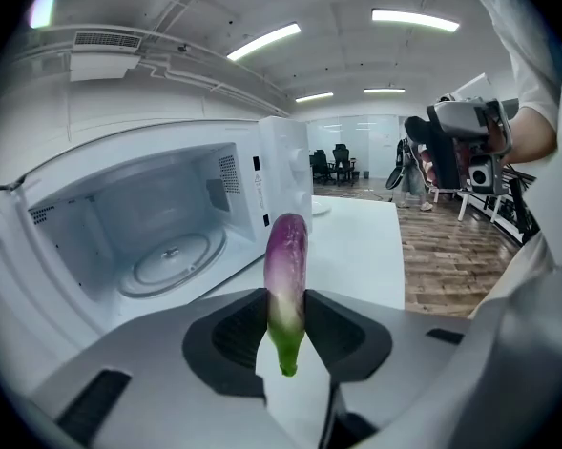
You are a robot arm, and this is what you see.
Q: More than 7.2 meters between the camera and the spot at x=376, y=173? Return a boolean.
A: False
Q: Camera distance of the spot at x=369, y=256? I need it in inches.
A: 10.0 inches.
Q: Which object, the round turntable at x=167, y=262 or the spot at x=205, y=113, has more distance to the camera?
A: The spot at x=205, y=113.
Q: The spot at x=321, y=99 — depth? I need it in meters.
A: 3.800 meters.
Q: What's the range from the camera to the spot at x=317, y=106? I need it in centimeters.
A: 395.3 centimeters.
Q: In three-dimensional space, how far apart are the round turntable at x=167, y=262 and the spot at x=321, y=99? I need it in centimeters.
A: 576.4 centimeters.
